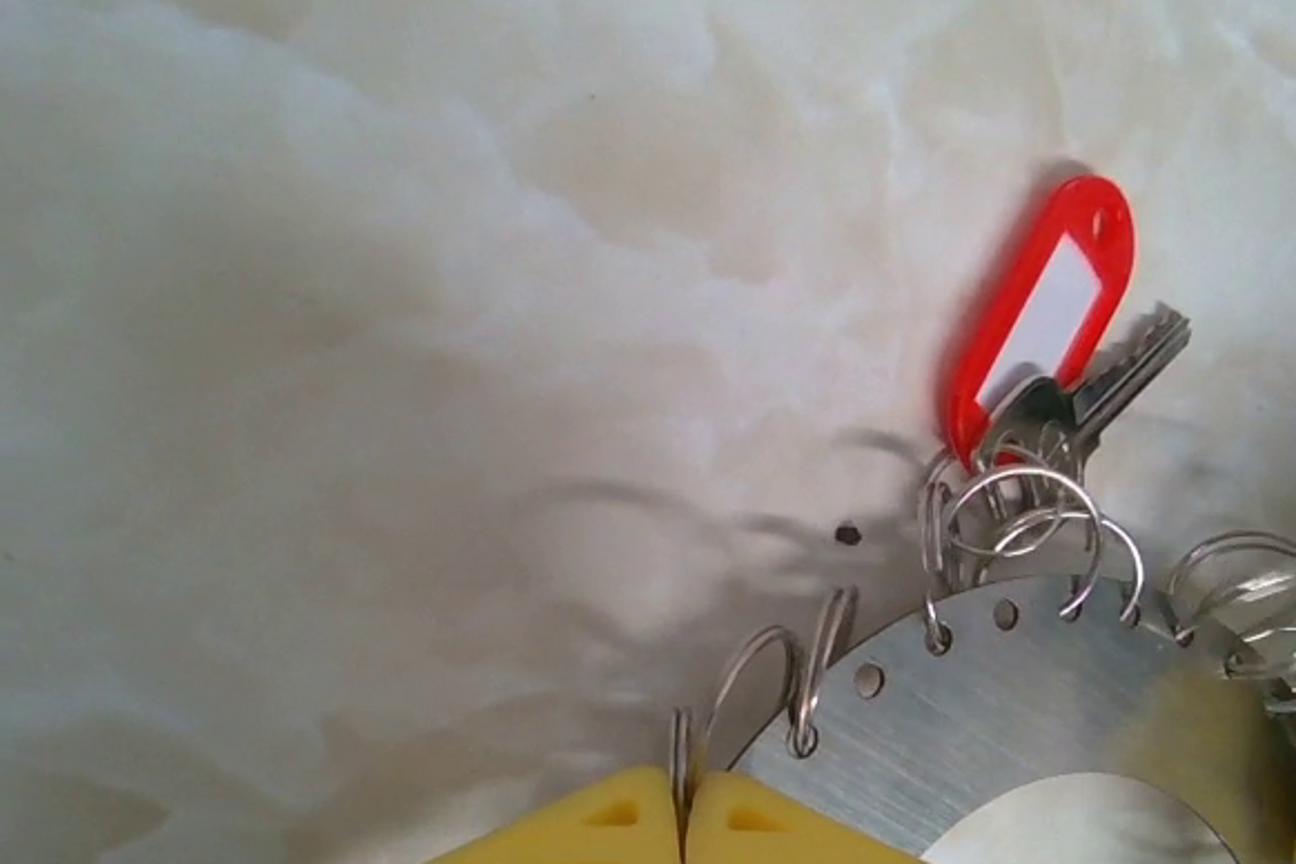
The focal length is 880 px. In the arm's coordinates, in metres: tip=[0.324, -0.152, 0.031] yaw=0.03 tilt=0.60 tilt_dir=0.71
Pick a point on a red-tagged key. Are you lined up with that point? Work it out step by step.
Red-tagged key: at (1052, 308)
Going straight down, the gripper lands at: (622, 766)
Gap right in the picture ≈ 0.067 m
Gap up in the picture ≈ 0.059 m
Picture right, in the arm's axes = (cos(yaw), sin(yaw)) = (cos(0.03), sin(0.03)) = (1.000, 0.030)
Picture up, in the arm's axes = (-sin(yaw), cos(yaw)) = (-0.030, 1.000)
Move = gap right × picture right + gap up × picture up = 0.067 × (1.000, 0.030) + 0.059 × (-0.030, 1.000) = (0.065, 0.061) m
Target = tip + move = (0.324, -0.152) + (0.065, 0.061) = (0.389, -0.091) m
Length of the move = √(0.065² + 0.061²) = 0.089 m
Lined up (within 0.02 m)? 0.089 ≥ 0.02, so no
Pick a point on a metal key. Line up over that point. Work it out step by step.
Metal key: at (1041, 408)
Going straight down, the gripper lands at: (622, 766)
Gap right in the picture ≈ 0.063 m
Gap up in the picture ≈ 0.044 m
Picture right, in the arm's axes = (cos(yaw), sin(yaw)) = (cos(0.03), sin(0.03)) = (1.000, 0.030)
Picture up, in the arm's axes = (-sin(yaw), cos(yaw)) = (-0.030, 1.000)
Move = gap right × picture right + gap up × picture up = 0.063 × (1.000, 0.030) + 0.044 × (-0.030, 1.000) = (0.062, 0.046) m
Target = tip + move = (0.324, -0.152) + (0.062, 0.046) = (0.386, -0.106) m
Length of the move = √(0.062² + 0.046²) = 0.077 m
Lined up already (within 0.02 m)? 0.077 ≥ 0.02, so no
